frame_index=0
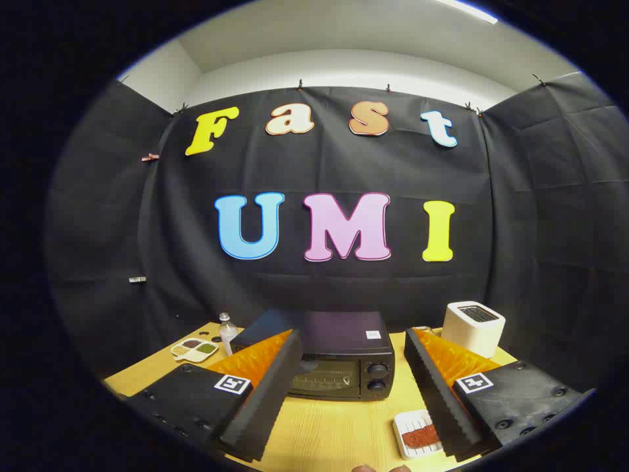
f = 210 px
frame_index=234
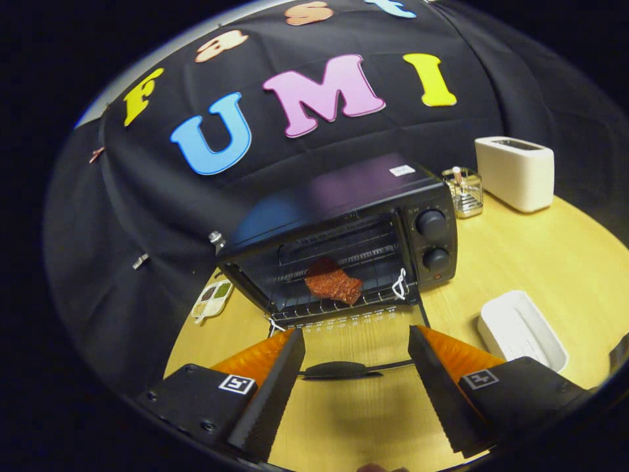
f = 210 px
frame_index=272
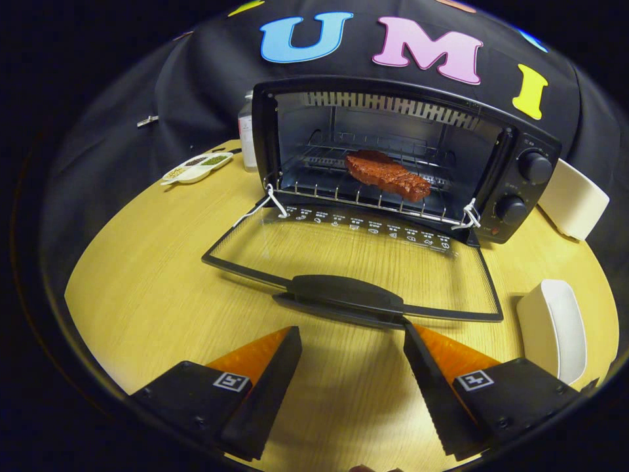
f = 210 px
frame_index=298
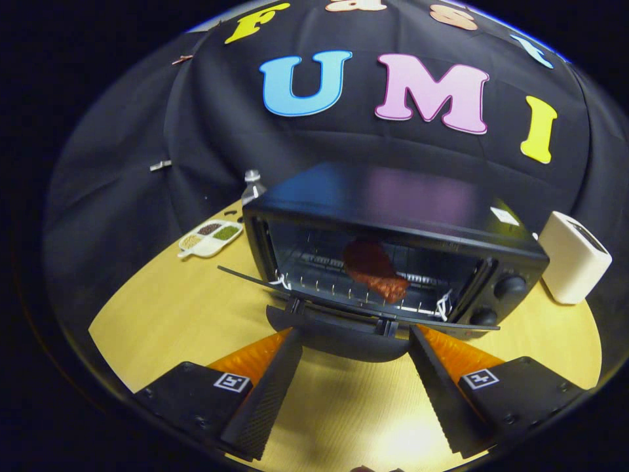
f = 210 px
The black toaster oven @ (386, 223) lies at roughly 6.7 inches from the camera.
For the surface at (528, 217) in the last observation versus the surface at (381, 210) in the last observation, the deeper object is the surface at (528, 217) in the last observation.
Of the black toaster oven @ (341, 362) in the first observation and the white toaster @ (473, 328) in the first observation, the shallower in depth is the black toaster oven.
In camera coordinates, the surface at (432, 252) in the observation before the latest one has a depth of 8.1 inches.
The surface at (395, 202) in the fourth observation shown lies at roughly 8.1 inches from the camera.
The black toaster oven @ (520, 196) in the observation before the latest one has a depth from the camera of 5.8 inches.
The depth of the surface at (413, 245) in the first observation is 33.0 inches.
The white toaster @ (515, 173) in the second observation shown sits 10.9 inches from the camera.
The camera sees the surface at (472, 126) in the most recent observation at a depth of 17.1 inches.
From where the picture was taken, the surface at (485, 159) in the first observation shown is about 31.8 inches away.
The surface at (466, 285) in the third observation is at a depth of 6.5 inches.
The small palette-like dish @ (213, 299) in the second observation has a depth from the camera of 21.0 inches.
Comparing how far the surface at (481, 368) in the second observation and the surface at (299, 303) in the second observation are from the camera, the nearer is the surface at (481, 368) in the second observation.
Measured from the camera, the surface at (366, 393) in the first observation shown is 12.7 inches away.
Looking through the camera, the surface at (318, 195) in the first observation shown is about 35.1 inches away.
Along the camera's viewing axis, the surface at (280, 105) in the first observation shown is 36.6 inches out.
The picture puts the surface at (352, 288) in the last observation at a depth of 11.8 inches.
